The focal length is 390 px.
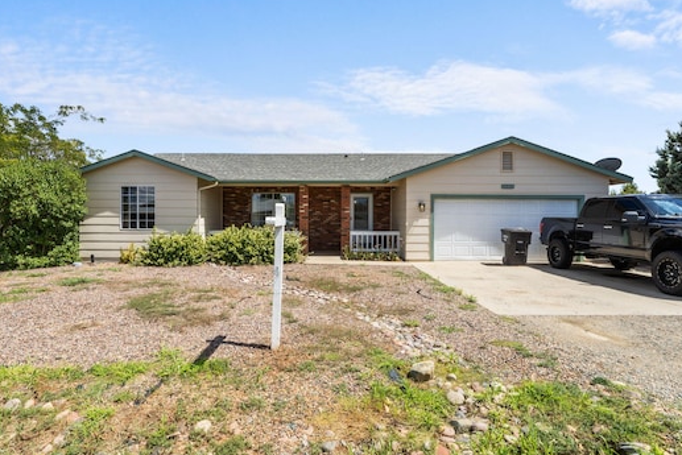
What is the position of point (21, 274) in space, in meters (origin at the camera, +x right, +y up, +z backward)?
(-8.08, -1.20, -9.51)

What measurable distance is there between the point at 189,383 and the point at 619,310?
6695 mm

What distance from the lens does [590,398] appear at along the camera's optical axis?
3301 millimetres

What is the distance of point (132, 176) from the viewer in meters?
12.2

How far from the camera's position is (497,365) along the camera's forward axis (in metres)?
4.03

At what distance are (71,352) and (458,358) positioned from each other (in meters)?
4.28

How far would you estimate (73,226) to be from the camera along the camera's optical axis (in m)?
11.2

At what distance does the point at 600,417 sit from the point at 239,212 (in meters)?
14.0

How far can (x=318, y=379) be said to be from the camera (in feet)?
11.8

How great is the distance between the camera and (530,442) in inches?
107

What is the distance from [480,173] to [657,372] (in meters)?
9.62

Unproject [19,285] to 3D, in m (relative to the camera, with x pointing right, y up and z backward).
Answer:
(-6.85, -1.23, -7.99)

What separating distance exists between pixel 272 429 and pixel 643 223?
9168 millimetres

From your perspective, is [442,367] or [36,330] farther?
[36,330]

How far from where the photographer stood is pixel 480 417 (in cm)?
308

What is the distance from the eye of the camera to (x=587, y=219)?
408 inches

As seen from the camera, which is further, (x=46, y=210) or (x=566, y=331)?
(x=46, y=210)

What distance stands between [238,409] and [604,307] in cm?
640

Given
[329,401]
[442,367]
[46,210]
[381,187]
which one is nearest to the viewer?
[329,401]

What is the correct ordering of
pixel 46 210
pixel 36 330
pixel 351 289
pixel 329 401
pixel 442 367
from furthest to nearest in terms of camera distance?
pixel 46 210 > pixel 351 289 > pixel 36 330 > pixel 442 367 > pixel 329 401

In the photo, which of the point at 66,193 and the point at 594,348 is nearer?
the point at 594,348

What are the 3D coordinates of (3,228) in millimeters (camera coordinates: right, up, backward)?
(-9474, -37, -10521)

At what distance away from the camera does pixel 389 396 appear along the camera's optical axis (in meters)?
3.34
